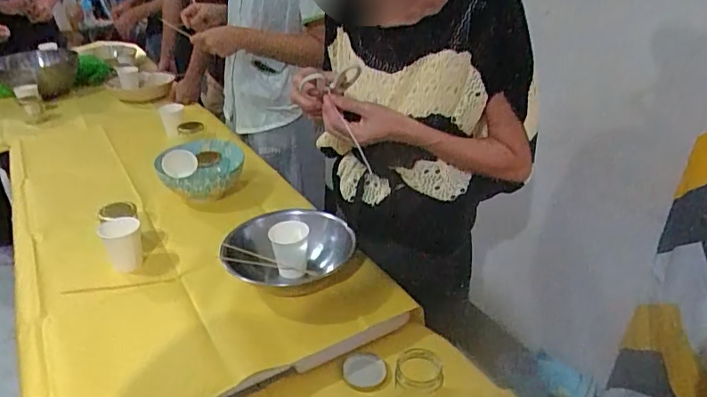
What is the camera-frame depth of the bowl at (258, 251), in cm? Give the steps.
Edge pixels: (220, 248), (355, 248)
True size parallel to the image plane: about 25.3 cm
Size in pixels = 355 - 220 = 135 px
Focal length: about 510 px
Distance = focal length * true size / size in pixels = 510 * 25.3 / 135 = 95.6 cm
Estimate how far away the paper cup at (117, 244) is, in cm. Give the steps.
Edge pixels: (119, 217), (120, 272)
True size parallel to the image plane: about 10.6 cm
Size in pixels = sqrt((120 - 119)^2 + (272 - 217)^2) = 55 px
Distance = focal length * true size / size in pixels = 510 * 10.6 / 55 = 98.3 cm
